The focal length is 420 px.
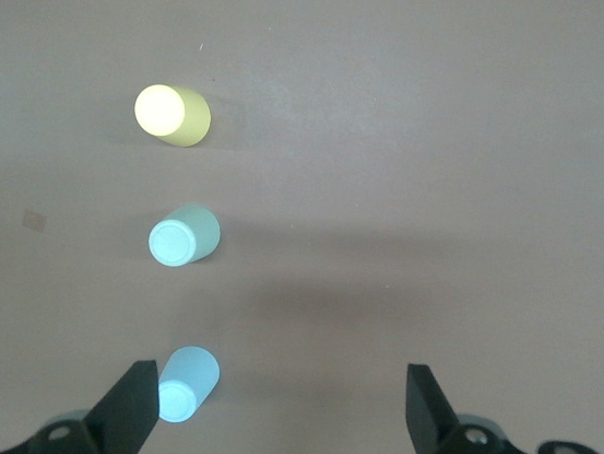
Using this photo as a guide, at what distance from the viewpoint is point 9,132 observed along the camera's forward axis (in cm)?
56.8

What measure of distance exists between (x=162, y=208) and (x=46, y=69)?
232 millimetres

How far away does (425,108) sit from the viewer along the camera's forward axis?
1.771ft

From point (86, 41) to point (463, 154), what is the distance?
0.511 m

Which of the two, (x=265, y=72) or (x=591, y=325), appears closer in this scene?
(x=265, y=72)

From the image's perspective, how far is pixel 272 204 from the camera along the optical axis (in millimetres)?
567

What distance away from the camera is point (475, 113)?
538 mm

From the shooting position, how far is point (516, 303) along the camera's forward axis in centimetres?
57.6

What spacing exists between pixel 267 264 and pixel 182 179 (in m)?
0.160

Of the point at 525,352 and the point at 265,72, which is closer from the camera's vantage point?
the point at 265,72

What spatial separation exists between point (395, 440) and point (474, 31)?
574 mm

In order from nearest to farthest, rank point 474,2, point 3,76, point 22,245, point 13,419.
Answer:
1. point 474,2
2. point 3,76
3. point 22,245
4. point 13,419

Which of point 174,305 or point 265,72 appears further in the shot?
point 174,305

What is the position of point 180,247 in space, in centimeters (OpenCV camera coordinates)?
(-14.0, 2.4, 49.4)

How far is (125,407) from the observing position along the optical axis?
0.412ft

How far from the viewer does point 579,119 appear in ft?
1.753

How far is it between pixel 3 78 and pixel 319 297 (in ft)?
1.666

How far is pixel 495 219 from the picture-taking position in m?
0.558

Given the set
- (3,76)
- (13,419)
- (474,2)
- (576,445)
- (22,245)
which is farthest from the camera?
(13,419)

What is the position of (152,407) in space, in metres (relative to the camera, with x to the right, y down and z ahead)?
(-0.053, 0.063, 0.151)

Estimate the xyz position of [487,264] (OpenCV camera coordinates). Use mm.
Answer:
(253, 51, 569)

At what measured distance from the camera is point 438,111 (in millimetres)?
540

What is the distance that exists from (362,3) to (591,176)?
0.377m
